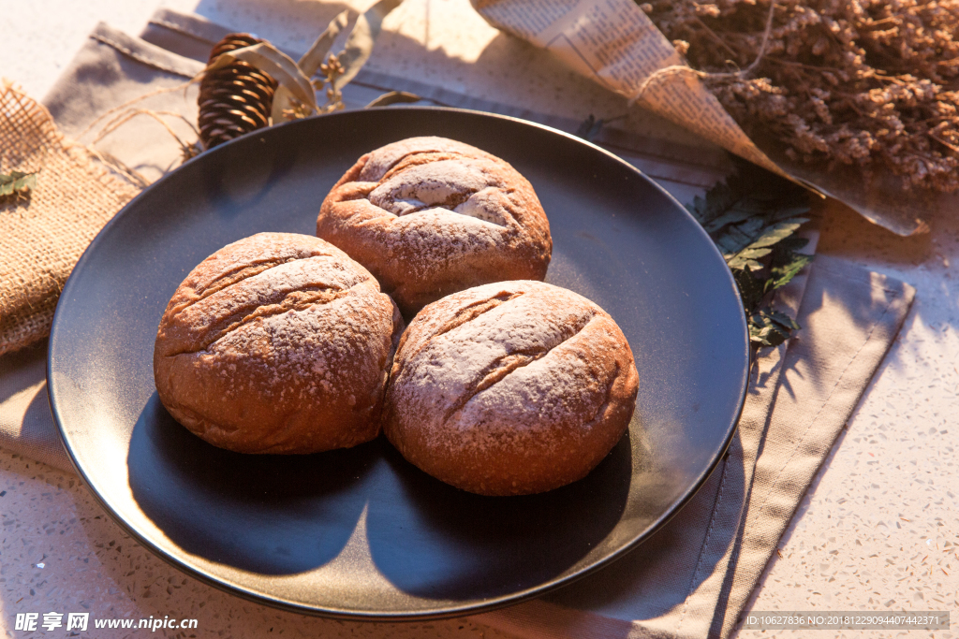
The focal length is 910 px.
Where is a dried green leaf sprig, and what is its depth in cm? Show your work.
Pixel: (758, 242)
Endpoints: (745, 164), (776, 344)
Span in the image = sqrt((776 - 745)^2 + (344 - 164)^2) = 183 px
Actual span: about 8.3 cm
Distance = focal length * actual span / span in the image = 910 * 8.3 / 183 = 41.3 cm
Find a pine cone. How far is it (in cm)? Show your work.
Pixel: (234, 94)
Endpoints: (224, 142), (247, 34)
Span in the image = sqrt((247 - 224)^2 + (142 - 34)^2) = 110 px
Actual span: about 5.3 cm
Distance = focal length * actual span / span in the image = 910 * 5.3 / 110 = 43.8 cm
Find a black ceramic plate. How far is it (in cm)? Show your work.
Pixel: (369, 486)
Endpoints: (52, 405), (744, 362)
Span in the image = sqrt((744 - 52)^2 + (405 - 362)^2) = 693 px
Actual span: about 24.9 cm
Distance = focal length * actual span / span in the image = 910 * 24.9 / 693 = 32.7 cm
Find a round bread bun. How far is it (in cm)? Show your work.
Pixel: (510, 388)
Endpoints: (386, 407), (635, 369)
Span in the image = sqrt((635 - 386)^2 + (407 - 369)^2) = 252 px
Actual span: about 8.6 cm
Distance = focal length * actual span / span in the image = 910 * 8.6 / 252 = 31.1 cm
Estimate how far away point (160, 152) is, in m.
0.465
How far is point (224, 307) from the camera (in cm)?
31.5
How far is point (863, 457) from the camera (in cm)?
36.2
